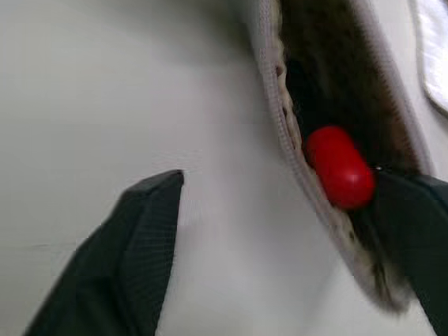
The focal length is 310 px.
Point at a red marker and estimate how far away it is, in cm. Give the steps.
Pixel: (340, 166)
Endpoints: (321, 127), (360, 206)
Size in the image = √((360 − 321)² + (206 − 127)²) = 88 px
True size ≈ 2.9 cm
Distance = focal length × true size / size in the image = 310 × 2.9 / 88 = 10.2 cm
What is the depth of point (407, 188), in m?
0.082
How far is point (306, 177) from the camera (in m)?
0.100
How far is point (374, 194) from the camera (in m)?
0.100
